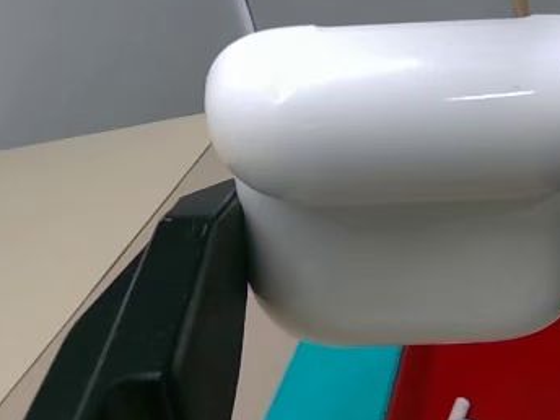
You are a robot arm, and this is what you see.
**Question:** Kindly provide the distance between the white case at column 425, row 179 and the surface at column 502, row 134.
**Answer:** About 0.4 inches.

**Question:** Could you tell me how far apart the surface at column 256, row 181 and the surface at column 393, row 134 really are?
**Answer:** About 0.7 inches.

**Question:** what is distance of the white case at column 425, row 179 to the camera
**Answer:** About 2.8 inches.

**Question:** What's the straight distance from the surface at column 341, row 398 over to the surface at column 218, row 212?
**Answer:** About 9.4 inches.

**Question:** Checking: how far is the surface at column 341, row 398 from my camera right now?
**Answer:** About 11.9 inches.

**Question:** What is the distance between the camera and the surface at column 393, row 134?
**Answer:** About 2.7 inches.

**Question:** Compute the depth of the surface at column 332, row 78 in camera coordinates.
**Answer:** About 2.8 inches.

